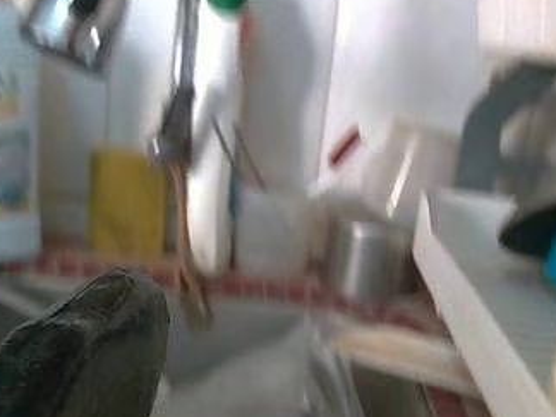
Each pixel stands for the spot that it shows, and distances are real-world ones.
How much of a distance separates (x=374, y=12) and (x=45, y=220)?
34.8 cm

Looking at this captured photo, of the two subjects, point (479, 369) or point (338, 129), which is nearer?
point (479, 369)

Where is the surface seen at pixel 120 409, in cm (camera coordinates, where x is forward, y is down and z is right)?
(8.2, 2.4, -1.9)

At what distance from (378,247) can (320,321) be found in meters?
0.085

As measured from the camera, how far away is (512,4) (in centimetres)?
43.2

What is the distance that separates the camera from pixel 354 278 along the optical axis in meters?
0.592

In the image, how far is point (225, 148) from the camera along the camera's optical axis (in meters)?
0.575

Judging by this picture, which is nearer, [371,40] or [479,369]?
[479,369]

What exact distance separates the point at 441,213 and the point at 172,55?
0.270 metres

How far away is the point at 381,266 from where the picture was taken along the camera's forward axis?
0.585 meters

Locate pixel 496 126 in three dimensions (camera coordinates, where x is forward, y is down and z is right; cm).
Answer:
(56.8, -6.8, 18.2)

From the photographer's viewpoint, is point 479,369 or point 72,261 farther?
point 72,261

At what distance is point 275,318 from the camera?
58.9 cm

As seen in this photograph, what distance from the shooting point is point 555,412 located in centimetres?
27.1

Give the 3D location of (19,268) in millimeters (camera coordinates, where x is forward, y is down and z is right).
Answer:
(587, 51, -213)

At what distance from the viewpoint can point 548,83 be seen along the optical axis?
558 mm

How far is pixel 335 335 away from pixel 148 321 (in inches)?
16.77

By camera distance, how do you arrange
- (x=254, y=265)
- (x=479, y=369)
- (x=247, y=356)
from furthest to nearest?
(x=254, y=265) > (x=247, y=356) > (x=479, y=369)

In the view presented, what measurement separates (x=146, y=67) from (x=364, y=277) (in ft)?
0.866

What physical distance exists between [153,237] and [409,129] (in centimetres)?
24.6

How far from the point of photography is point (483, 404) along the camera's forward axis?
427 millimetres

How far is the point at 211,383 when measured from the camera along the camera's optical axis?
541 millimetres

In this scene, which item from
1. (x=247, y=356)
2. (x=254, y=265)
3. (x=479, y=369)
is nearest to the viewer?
(x=479, y=369)
